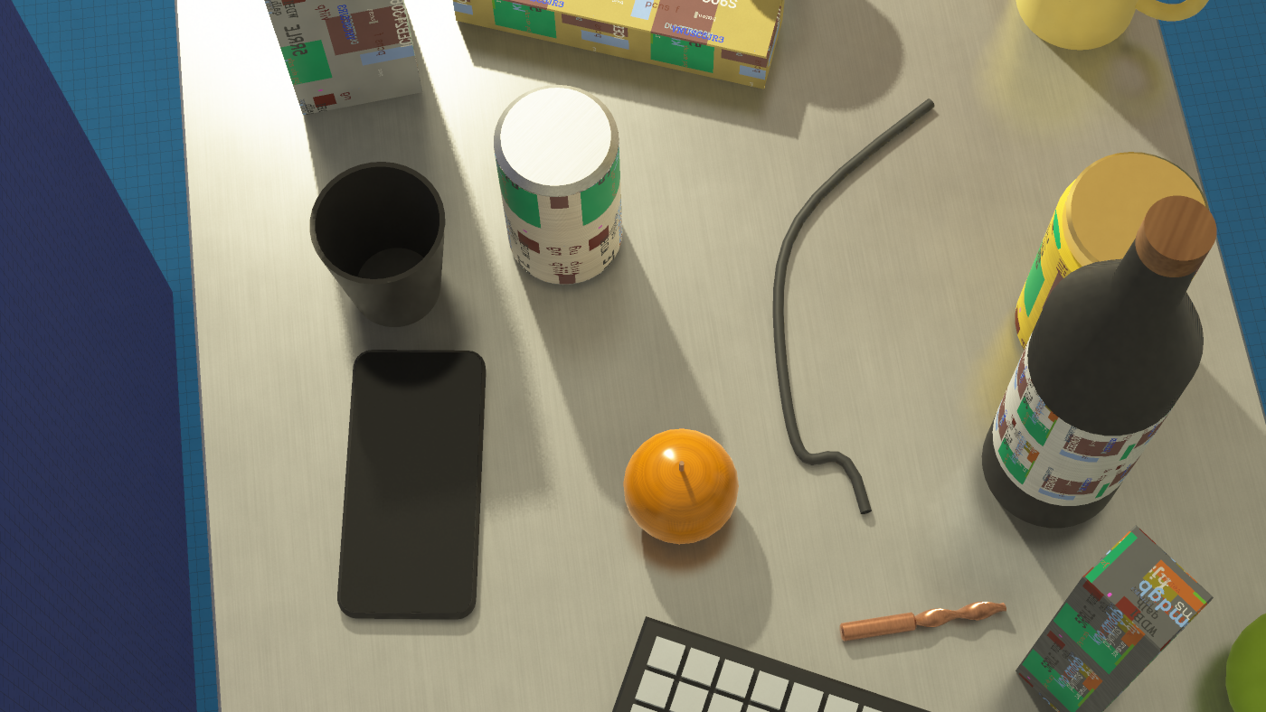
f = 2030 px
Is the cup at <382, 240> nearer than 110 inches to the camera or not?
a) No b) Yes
b) Yes

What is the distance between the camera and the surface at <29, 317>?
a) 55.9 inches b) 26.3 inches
a) 55.9 inches

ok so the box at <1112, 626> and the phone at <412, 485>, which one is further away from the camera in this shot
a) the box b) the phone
b) the phone

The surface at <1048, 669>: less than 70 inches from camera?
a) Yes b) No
a) Yes

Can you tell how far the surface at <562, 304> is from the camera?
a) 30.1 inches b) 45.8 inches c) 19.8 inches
b) 45.8 inches

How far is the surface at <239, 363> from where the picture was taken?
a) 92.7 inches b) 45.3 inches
b) 45.3 inches

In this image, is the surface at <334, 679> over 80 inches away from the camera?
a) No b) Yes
a) No

